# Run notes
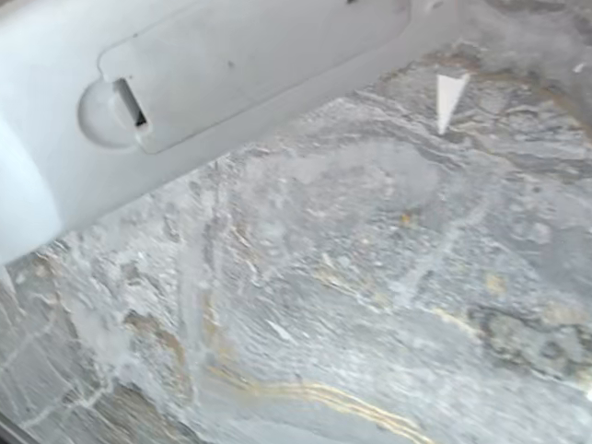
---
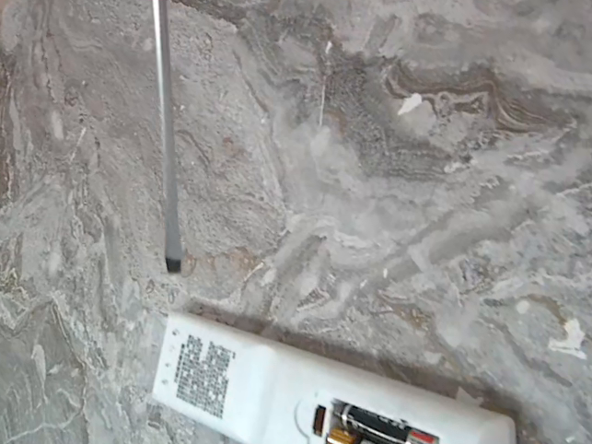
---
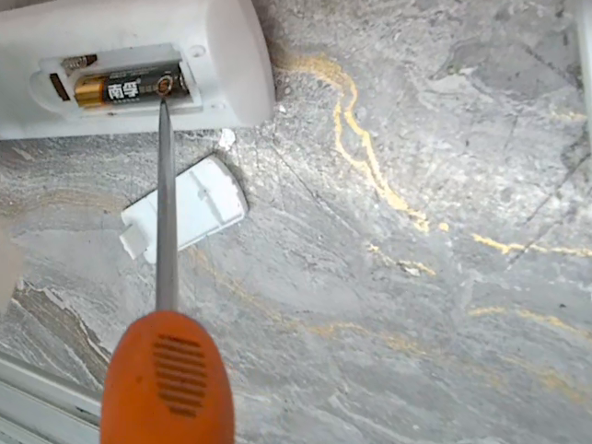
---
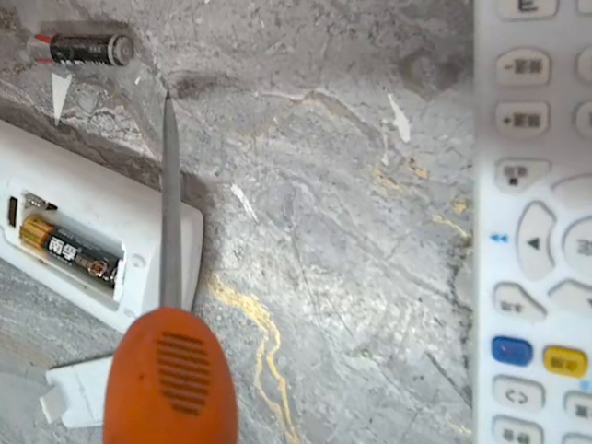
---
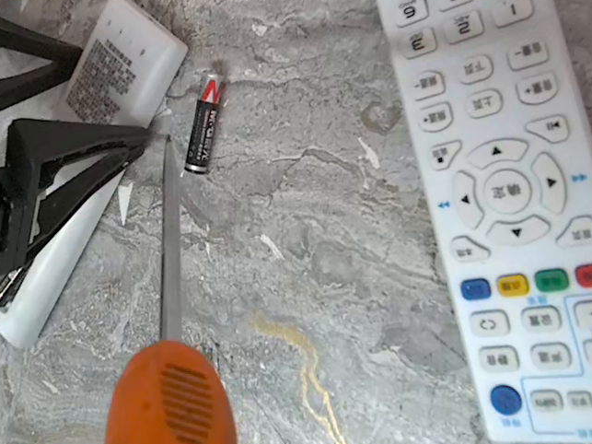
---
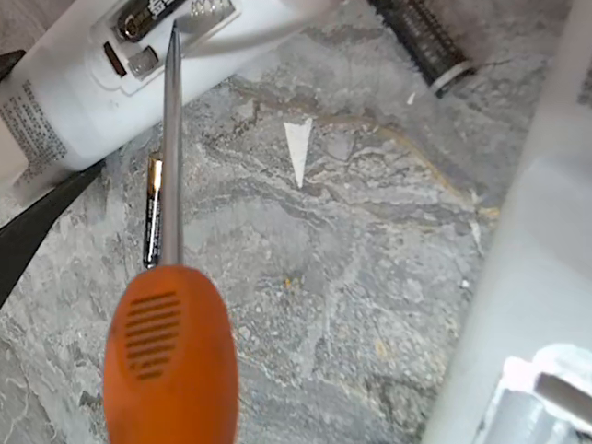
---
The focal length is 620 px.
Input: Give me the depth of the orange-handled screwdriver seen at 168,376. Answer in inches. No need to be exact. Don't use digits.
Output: Three inches
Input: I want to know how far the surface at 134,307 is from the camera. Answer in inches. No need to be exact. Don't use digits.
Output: Four inches
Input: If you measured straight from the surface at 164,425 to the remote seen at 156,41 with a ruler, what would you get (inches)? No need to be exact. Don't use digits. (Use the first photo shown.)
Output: Ten inches
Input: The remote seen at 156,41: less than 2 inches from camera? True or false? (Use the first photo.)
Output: False
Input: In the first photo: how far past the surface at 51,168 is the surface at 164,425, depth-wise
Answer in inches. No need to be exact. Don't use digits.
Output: Eight inches
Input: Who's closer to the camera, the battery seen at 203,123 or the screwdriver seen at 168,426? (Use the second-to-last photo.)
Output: The screwdriver
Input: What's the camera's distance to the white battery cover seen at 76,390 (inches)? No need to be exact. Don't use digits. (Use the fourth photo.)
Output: Ten inches
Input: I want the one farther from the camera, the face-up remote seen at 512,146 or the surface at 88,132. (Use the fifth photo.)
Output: The surface at 88,132
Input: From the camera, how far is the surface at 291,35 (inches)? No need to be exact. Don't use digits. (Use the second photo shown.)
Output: Fifteen inches
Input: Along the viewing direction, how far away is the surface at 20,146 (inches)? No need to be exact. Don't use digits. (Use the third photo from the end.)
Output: Eight inches
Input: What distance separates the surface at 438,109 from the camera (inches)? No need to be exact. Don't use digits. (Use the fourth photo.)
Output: Seven inches
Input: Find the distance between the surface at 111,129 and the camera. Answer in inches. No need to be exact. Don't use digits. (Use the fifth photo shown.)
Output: Ten inches
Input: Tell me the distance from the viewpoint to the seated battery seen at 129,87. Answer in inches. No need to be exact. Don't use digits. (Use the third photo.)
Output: Eight inches
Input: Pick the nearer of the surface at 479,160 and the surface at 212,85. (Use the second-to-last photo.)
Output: The surface at 479,160
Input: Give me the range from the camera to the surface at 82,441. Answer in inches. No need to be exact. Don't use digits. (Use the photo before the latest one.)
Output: Thirteen inches
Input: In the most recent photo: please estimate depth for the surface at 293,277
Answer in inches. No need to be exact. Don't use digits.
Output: Eight inches
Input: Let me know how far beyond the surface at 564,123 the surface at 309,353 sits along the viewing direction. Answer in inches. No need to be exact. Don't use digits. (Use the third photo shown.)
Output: Three inches
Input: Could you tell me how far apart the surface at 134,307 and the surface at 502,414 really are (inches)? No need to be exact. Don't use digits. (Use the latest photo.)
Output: Four inches
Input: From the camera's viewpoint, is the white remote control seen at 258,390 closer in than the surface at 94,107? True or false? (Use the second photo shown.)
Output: True
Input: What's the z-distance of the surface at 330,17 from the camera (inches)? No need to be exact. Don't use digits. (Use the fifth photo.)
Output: Ten inches
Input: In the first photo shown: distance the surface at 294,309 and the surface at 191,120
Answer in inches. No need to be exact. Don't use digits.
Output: Six inches
